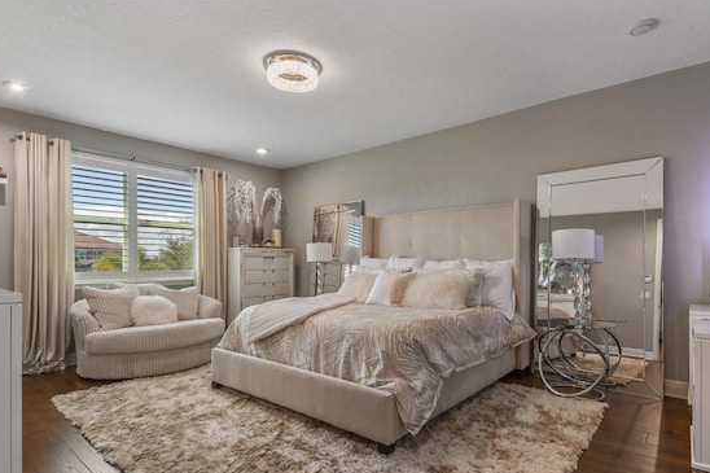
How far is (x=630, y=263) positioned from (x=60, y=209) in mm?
5427

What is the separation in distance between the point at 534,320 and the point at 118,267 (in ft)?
15.0

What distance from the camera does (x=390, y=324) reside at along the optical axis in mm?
2371

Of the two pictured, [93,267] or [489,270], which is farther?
[93,267]

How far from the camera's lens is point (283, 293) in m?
5.63

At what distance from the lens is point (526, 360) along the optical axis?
3.45 m

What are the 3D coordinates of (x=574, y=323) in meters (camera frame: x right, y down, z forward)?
(1.86, 0.74, 3.13)

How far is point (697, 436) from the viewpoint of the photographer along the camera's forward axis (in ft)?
5.60

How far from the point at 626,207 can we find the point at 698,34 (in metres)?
1.27

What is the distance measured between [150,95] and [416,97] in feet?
7.81

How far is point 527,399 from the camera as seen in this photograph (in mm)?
2819

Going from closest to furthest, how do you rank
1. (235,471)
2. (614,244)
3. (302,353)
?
1. (235,471)
2. (302,353)
3. (614,244)

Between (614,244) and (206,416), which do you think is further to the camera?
(614,244)

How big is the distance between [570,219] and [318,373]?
2600 mm

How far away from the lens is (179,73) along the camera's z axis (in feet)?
10.4

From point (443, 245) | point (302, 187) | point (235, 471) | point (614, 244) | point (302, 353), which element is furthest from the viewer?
point (302, 187)

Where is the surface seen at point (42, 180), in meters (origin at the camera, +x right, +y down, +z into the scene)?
(-3.08, -0.54, 4.01)

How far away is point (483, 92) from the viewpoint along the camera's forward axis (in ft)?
11.3

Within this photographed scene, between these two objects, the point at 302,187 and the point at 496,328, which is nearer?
the point at 496,328

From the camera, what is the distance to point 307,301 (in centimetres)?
348

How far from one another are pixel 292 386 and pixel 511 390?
5.80 ft

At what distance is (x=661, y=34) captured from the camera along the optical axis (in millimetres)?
2486

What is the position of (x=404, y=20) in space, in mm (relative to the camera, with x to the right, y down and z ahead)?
(313, -1329, 2412)
